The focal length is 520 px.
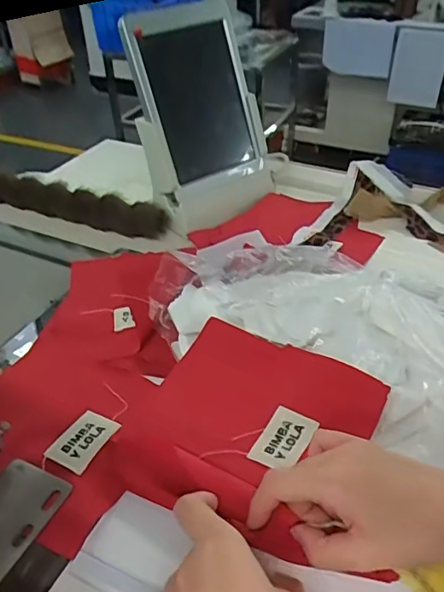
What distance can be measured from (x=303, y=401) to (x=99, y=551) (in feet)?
0.58

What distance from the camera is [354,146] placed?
2739mm

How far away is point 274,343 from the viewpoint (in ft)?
1.45

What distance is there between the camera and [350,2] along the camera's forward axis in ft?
6.84

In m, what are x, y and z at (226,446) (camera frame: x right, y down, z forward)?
(0.004, 0.113, 0.389)

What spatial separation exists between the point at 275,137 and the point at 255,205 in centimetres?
206.5

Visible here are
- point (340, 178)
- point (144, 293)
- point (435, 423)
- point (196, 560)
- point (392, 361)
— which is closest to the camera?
point (196, 560)

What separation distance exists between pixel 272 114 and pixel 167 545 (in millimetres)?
2462

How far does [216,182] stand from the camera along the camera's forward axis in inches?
25.80

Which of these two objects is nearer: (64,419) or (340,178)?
(64,419)

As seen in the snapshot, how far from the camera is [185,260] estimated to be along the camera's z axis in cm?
44.9

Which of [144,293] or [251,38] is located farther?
[251,38]

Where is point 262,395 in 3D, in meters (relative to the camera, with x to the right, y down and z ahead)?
(0.032, 0.079, 0.412)

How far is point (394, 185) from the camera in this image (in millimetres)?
680

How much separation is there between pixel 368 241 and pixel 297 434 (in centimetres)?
33.6

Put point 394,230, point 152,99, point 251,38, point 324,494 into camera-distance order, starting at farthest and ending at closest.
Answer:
point 251,38, point 394,230, point 152,99, point 324,494

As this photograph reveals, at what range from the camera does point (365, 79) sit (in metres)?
2.29

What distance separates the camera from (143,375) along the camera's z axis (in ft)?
1.48

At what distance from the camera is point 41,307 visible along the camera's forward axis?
54.1 centimetres

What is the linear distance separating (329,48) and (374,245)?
1.75m

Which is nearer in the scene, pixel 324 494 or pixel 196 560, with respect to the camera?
pixel 196 560

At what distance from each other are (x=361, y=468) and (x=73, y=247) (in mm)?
453

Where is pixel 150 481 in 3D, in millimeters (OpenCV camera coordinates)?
(-49, 129, 360)
